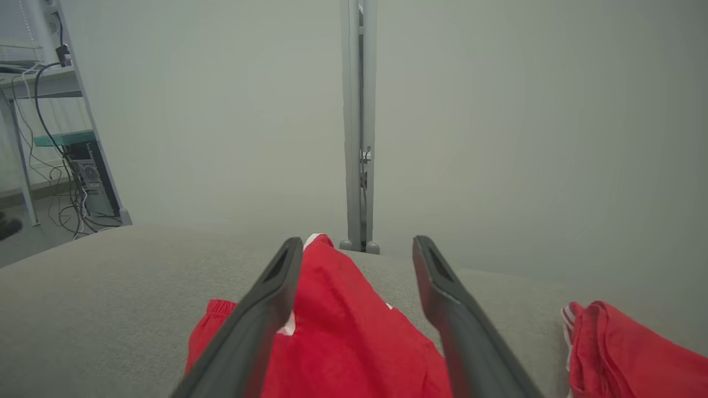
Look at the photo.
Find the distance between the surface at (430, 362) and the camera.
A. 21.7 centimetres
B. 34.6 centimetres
A.
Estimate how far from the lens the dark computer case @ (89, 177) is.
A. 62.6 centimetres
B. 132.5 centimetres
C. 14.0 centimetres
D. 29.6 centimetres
B.
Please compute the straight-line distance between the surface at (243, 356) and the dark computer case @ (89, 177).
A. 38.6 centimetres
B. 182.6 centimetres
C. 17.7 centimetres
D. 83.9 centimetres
B.
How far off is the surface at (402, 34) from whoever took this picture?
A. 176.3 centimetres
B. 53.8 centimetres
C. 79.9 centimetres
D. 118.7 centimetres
B.
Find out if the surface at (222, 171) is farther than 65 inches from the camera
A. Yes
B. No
B.
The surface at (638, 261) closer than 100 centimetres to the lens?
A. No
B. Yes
B.
